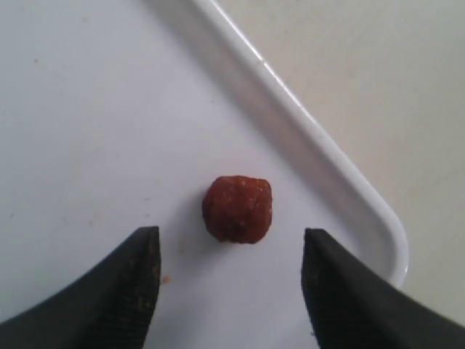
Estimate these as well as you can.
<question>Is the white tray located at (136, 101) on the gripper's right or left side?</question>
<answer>Left, no doubt.</answer>
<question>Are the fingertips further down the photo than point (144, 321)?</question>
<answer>No.</answer>
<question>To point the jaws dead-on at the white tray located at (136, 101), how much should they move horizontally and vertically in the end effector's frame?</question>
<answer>Shift 40 mm to the left and 43 mm up.</answer>
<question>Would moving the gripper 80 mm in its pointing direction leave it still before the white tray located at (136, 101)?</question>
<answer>no</answer>
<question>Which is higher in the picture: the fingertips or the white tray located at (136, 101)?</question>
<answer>The white tray located at (136, 101) is higher in the picture.</answer>
